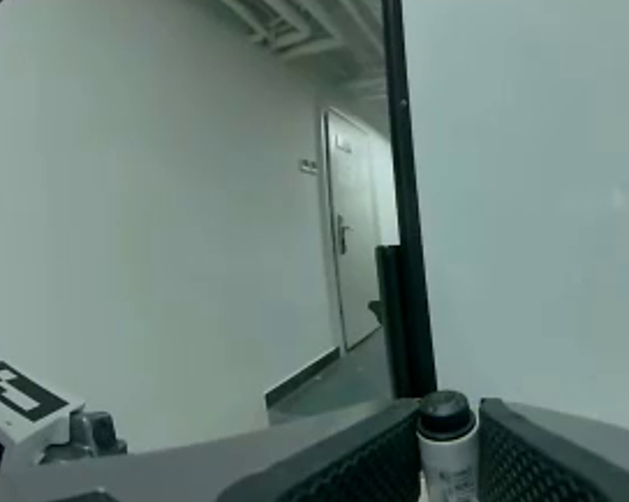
Guess how far pixel (533, 135) is from the lens. In metres, please. Number only.

0.2

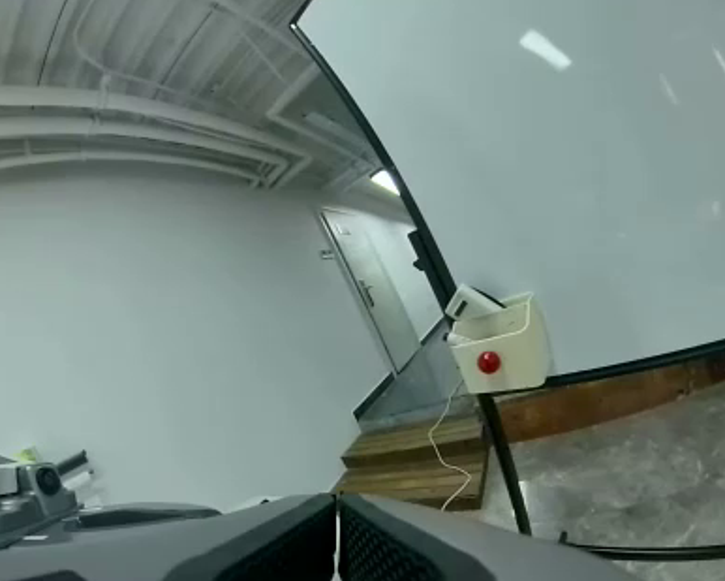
Guess how far pixel (481, 371) is from the lens. In metres, please. Number only.

0.4

